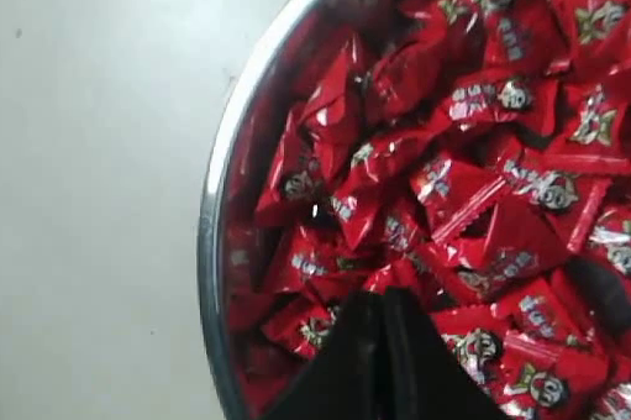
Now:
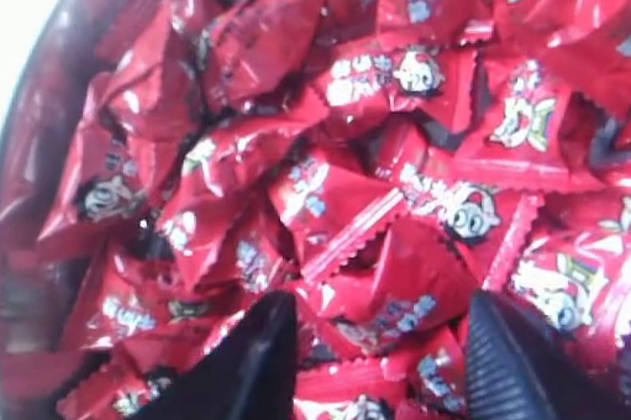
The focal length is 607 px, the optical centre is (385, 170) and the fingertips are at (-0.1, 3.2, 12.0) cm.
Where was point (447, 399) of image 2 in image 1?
[543, 327]
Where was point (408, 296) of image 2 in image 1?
[511, 252]
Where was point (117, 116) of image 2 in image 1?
[310, 129]
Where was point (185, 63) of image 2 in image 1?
[354, 93]
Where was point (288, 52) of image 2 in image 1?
[422, 84]
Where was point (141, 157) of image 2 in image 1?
[323, 156]
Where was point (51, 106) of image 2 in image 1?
[260, 126]
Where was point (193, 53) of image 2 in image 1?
[358, 87]
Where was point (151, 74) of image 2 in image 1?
[337, 100]
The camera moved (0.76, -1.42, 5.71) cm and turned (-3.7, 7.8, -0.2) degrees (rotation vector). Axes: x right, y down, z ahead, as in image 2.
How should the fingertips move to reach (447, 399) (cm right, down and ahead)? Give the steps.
Same point in image 1: (543, 327)
Lens distortion: small
With the camera's turn undone = (543, 327) rotated by (3.7, -7.8, 0.2) degrees = (455, 283)
Shift in y = 283 − 399 = -116 px
Pixels from centre = 283 − 170 = 113 px
Depth = (focal length × move down − pixels from centre × move ahead) / shift = (607 × (-1.42) − 113 × 5.71) / (-116) = (-861.94 − 645.23) / (-116) = -1507.17 / (-116) = 13.0 cm
Right of the camera = (x − centre x) × depth / focal length = (447 − 385) × 13.0 / 607 = 1.3 cm
Down from the camera = (y − centre y) × depth / focal length = (399 − 170) × 13.0 / 607 = 4.9 cm
From the fingertips = (right, down, depth) − fingertips = (1.3, 4.9, 13.0) − (-0.1, 3.2, 12.0) = (1.4, 1.7, 1.0) cm
Would the fingertips close on that exact spot? no
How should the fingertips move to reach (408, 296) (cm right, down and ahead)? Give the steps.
Same point in image 1: (511, 252)
Lens distortion: small
With the camera's turn undone = (511, 252) rotated by (3.7, -7.8, 0.2) degrees = (426, 211)
Shift in y = 211 − 296 = -85 px
Pixels from centre = 211 − 170 = 41 px
Depth = (focal length × move down − pixels from centre × move ahead) / shift = (607 × (-1.42) − 41 × 5.71) / (-85) = (-861.94 − 234.11) / (-85) = -1096.05 / (-85) = 12.9 cm
Right of the camera = (x − centre x) × depth / focal length = (408 − 385) × 12.9 / 607 = 0.5 cm
Down from the camera = (y − centre y) × depth / focal length = (296 − 170) × 12.9 / 607 = 2.7 cm
From the fingertips = (right, down, depth) − fingertips = (0.5, 2.7, 12.9) − (-0.1, 3.2, 12.0) = (0.6, -0.5, 0.9) cm
Would the fingertips close on that exact spot? maybe
